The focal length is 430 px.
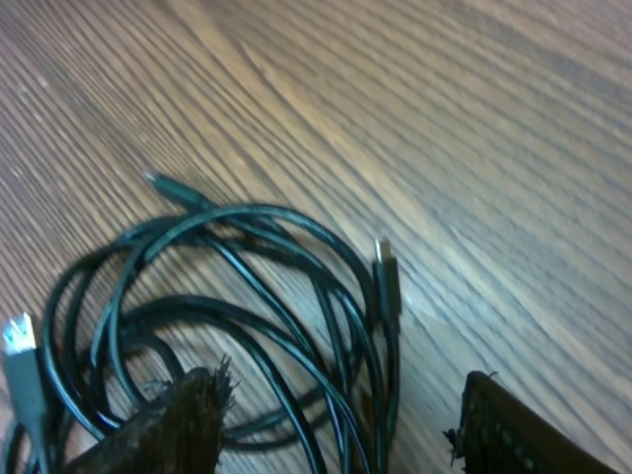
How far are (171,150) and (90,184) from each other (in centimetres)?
4.0

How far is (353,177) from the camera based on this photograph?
0.188 m

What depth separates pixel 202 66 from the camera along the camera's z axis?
213 mm

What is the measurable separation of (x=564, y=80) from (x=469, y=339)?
0.127 meters

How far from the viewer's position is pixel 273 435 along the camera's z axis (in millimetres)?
164

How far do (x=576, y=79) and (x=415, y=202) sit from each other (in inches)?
3.80

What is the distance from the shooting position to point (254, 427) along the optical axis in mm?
164

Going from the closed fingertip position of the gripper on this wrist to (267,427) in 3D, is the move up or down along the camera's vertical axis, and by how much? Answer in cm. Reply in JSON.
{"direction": "down", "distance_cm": 3.8}

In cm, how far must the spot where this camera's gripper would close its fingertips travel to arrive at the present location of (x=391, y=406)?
7.5

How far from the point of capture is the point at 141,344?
6.99 inches

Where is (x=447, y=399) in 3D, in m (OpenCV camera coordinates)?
(0.050, 0.062, 0.159)

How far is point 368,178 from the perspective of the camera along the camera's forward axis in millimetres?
187

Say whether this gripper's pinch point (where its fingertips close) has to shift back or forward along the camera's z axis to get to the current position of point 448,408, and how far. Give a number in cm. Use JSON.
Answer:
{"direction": "forward", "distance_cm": 6.3}

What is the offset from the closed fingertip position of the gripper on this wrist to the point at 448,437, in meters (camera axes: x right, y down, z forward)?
(0.043, 0.040, 0.061)

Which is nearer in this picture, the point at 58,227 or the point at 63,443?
the point at 63,443

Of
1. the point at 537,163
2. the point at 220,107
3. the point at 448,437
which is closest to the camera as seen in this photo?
the point at 448,437

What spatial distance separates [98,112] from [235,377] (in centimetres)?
14.3

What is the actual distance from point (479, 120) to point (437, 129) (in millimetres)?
20

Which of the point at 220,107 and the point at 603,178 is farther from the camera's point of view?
the point at 220,107

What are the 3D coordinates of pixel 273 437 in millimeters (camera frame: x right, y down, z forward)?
(-16, 76, 164)

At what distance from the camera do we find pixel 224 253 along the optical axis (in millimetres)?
181

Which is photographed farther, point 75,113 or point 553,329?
point 75,113

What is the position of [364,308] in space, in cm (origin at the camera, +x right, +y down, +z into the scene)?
(2.0, 2.9, 17.3)

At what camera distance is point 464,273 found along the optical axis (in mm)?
171

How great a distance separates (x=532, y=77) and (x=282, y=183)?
0.126 meters

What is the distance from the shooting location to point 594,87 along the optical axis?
18.5cm

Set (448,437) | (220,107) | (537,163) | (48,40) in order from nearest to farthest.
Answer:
(448,437) < (537,163) < (220,107) < (48,40)
